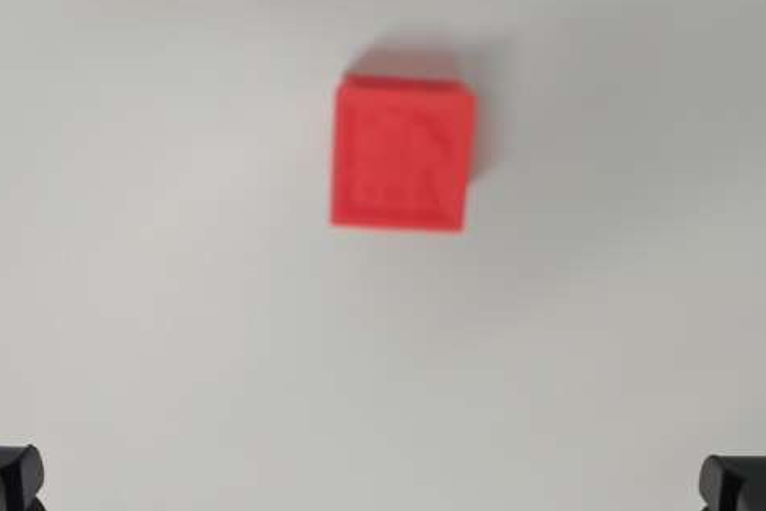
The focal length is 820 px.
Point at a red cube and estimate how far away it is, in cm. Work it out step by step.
Pixel: (404, 131)
Opposite edges: (335, 149), (470, 158)
Size in the image = √((470 − 335)² + (158 − 149)²) = 135 px
True size ≈ 5.3 cm
Depth = focal length × true size / size in the image = 820 × 5.3 / 135 = 32.2 cm
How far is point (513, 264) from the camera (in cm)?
38.7
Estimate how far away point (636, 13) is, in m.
0.351
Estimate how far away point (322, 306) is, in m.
0.395
